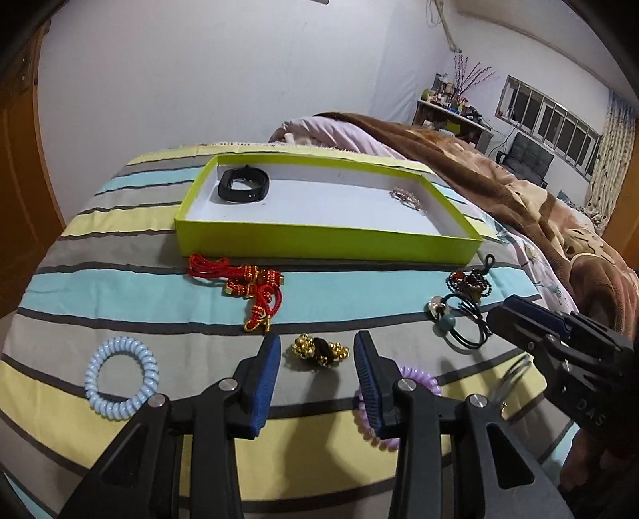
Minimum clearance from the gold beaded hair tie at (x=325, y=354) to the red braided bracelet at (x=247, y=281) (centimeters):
2.0
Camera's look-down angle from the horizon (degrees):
42
